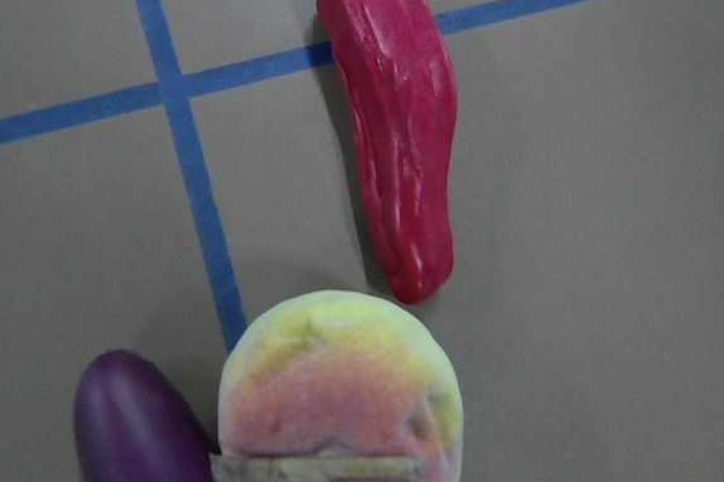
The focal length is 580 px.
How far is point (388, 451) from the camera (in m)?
0.155
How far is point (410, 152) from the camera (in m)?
0.209
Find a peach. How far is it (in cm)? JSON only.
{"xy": [342, 382], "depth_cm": 15.7}
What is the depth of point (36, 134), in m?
0.227
